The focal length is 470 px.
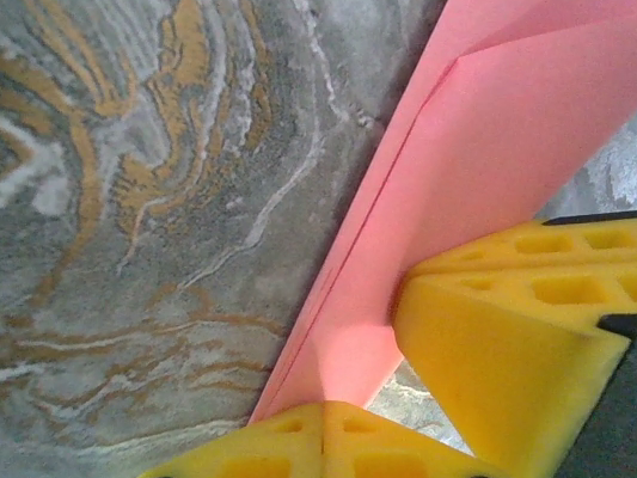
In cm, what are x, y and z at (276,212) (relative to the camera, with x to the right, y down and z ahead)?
(-0.6, -0.4, 7.1)

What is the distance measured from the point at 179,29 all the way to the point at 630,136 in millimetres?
159

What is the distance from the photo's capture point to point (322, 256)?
0.080 metres

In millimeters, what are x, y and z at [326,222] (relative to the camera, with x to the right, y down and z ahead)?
(1, -3, 79)

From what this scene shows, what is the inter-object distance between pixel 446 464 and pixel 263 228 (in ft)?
0.139

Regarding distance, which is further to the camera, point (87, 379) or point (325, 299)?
point (325, 299)

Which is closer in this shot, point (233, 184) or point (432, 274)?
point (233, 184)

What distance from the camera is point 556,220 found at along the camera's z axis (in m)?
0.106

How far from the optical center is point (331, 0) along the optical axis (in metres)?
0.067

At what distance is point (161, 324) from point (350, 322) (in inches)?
1.47

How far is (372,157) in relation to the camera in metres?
0.081

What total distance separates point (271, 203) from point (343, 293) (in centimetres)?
2.4

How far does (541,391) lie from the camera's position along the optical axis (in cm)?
6.9

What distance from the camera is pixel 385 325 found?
0.095m

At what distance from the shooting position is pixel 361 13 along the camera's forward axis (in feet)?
0.231

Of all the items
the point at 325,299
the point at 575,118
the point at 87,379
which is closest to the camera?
the point at 87,379

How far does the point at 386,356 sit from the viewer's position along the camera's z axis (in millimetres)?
100

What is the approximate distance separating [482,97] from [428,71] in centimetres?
1.7

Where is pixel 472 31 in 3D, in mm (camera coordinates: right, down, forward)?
(28, -38, 86)

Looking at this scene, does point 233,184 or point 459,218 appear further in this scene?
point 459,218

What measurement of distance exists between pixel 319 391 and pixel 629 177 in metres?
0.147

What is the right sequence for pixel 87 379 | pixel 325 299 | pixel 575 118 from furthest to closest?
pixel 575 118 → pixel 325 299 → pixel 87 379

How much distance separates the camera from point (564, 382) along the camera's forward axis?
6.6 cm
